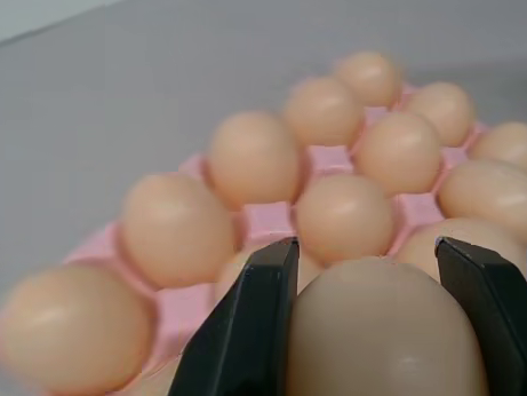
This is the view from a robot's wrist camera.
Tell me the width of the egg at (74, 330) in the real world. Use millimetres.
I'd put it at 43 mm.

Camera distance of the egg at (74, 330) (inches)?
5.1 in, roughly.

